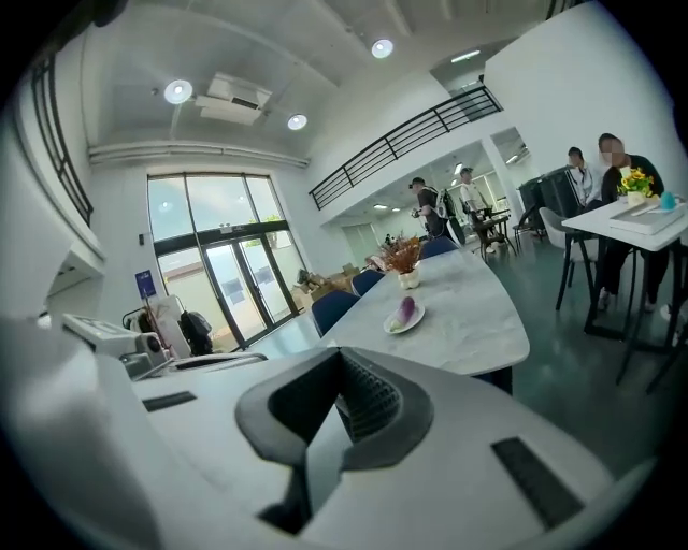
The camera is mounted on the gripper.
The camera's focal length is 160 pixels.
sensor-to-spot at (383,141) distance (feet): 12.1
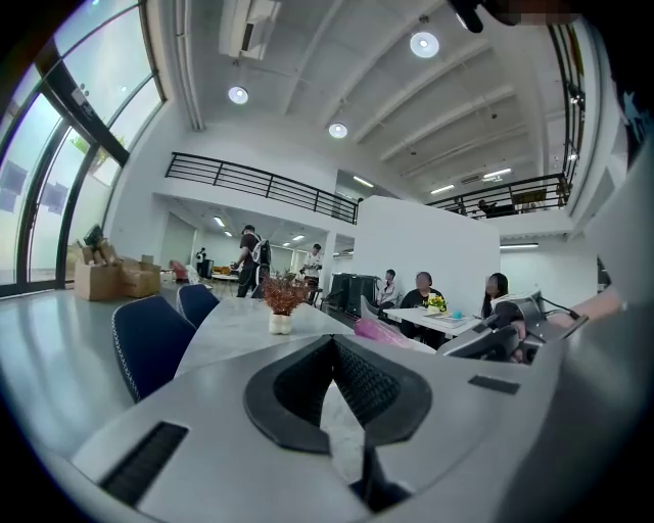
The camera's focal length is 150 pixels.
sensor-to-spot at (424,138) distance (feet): 13.3
